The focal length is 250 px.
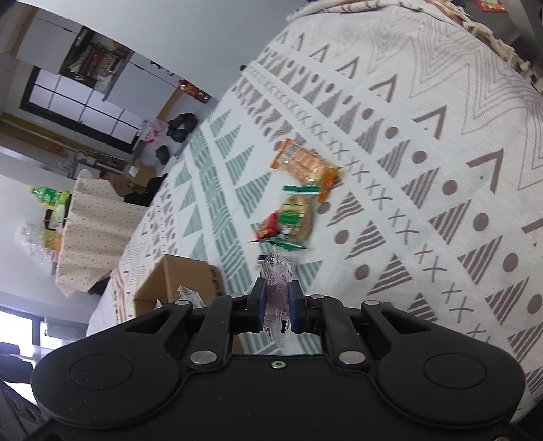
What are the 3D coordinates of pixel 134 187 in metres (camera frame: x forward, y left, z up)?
(1.944, 1.252, 0.312)

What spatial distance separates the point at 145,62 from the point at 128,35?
123.6 centimetres

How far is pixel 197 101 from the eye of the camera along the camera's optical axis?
6.167 ft

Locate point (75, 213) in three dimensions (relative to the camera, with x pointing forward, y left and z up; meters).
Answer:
(0.775, 0.816, 0.038)

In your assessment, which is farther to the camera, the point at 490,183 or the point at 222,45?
the point at 222,45

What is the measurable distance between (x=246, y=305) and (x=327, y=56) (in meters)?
0.407

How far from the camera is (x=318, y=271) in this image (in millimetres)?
274

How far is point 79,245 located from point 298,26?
1.061 meters

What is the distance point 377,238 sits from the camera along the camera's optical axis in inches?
9.40

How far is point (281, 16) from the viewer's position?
1143mm

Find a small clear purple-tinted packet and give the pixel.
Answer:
(276,281)

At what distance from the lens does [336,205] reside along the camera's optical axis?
284 mm

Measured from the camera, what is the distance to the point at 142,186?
194.8 centimetres

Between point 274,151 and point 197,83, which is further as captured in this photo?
point 197,83

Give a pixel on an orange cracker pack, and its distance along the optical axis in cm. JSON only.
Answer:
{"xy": [303, 163], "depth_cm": 30.8}

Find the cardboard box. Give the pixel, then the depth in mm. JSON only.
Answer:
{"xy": [176, 274], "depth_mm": 316}

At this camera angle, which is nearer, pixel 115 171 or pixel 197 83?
pixel 197 83

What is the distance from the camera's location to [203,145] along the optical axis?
1.827ft

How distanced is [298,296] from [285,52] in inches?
19.45

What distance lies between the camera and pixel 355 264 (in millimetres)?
247
